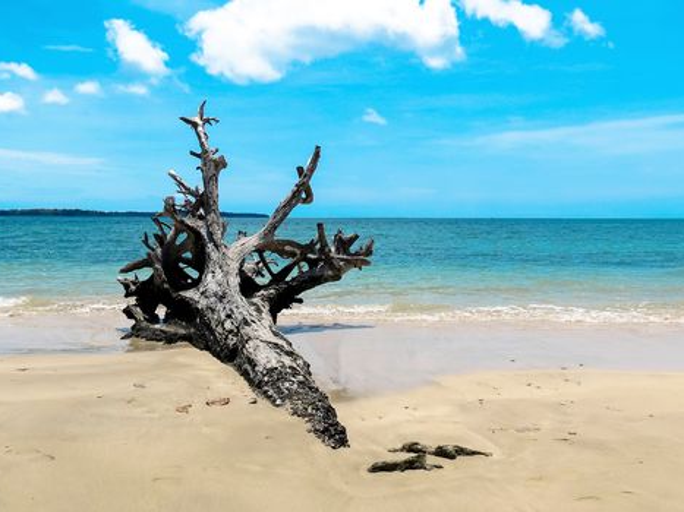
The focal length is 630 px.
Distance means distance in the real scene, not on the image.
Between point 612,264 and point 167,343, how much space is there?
23.6 metres

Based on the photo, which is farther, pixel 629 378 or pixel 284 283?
pixel 284 283

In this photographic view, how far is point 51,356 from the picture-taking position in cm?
846

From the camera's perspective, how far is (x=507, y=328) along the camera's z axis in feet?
38.2

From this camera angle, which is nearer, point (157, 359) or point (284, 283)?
point (157, 359)

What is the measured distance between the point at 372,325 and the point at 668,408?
633cm

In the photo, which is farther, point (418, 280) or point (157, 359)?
point (418, 280)

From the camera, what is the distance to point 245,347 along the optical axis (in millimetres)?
6905

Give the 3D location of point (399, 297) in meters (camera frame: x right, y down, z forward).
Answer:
(1.41, 1.04, 15.81)

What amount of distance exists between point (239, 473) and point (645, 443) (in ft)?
10.8

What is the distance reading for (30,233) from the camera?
56917mm

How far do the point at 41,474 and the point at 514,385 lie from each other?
5132 millimetres

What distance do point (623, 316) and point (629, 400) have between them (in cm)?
712

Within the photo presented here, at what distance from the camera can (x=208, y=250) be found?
394 inches

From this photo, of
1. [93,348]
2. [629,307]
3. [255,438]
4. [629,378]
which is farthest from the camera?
[629,307]

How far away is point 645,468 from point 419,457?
1634mm

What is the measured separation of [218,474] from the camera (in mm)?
4047

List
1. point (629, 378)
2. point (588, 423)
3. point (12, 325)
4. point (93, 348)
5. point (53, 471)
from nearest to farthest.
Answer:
point (53, 471)
point (588, 423)
point (629, 378)
point (93, 348)
point (12, 325)

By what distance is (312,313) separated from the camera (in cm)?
1366

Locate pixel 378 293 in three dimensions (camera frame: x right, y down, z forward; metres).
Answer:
(0.95, 0.97, 16.58)

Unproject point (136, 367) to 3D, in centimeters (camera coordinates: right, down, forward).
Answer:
(-239, 130, 733)

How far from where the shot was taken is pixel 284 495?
3.86 meters

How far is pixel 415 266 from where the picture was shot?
25380mm
